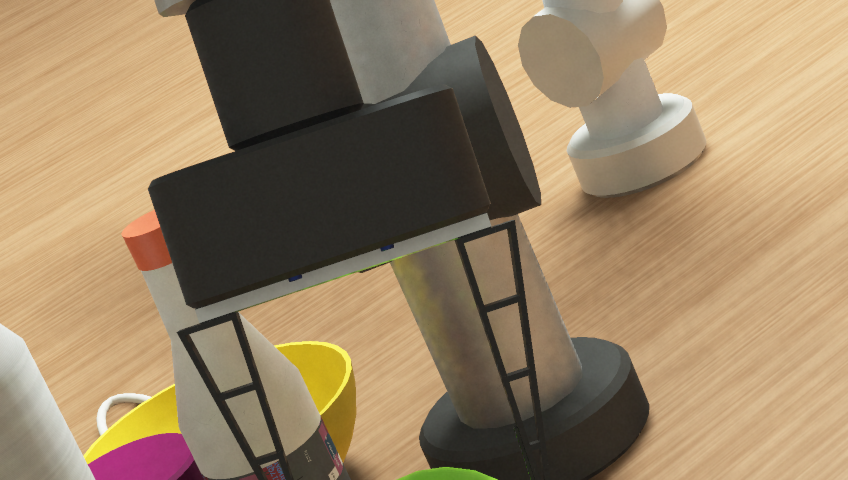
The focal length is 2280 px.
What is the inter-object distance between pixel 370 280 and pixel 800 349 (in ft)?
1.389

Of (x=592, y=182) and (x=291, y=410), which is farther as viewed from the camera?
(x=592, y=182)

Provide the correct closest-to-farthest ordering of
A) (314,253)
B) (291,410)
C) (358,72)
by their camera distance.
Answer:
(314,253) < (291,410) < (358,72)

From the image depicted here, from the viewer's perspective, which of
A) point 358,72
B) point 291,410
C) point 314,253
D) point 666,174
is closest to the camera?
point 314,253

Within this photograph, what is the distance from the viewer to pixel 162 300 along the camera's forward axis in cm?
99.8

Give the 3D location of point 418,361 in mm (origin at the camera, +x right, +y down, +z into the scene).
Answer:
(-3, 73, 1363)

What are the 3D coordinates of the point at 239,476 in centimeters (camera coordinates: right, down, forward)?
(-8.2, 10.5, 100.9)

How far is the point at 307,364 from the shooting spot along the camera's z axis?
1286 mm

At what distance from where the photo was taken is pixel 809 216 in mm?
1325

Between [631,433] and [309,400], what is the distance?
0.197m

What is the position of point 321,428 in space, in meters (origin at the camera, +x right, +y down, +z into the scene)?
(-0.046, 0.085, 1.028)

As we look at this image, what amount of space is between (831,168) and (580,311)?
0.600 feet

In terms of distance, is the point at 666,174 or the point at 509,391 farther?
the point at 666,174

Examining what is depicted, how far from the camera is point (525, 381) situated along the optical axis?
1135 millimetres

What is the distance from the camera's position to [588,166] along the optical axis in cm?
147.8

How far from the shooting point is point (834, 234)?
50.67 inches

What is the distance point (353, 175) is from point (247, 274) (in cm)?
5.0

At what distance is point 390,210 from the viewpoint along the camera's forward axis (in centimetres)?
79.2

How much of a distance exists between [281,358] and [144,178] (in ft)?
3.280

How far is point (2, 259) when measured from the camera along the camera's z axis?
1943mm

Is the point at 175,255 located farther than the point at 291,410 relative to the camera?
No

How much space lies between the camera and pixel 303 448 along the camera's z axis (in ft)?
3.326

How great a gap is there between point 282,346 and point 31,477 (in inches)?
16.44
